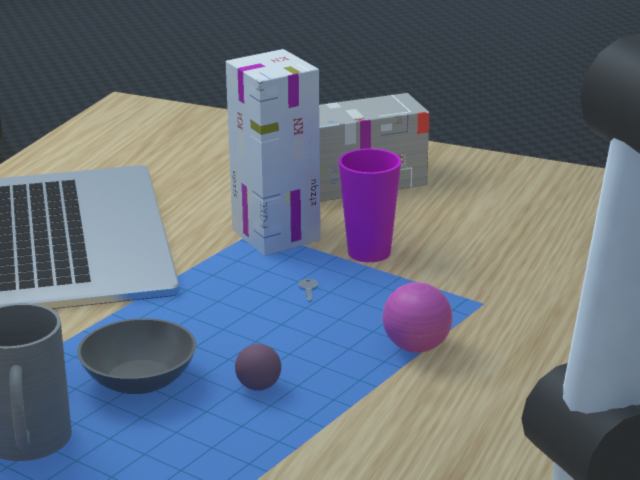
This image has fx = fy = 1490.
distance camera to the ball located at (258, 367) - 1.34 m.
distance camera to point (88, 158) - 1.86 m.
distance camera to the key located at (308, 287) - 1.54 m.
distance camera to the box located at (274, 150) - 1.56 m.
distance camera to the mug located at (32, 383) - 1.24 m.
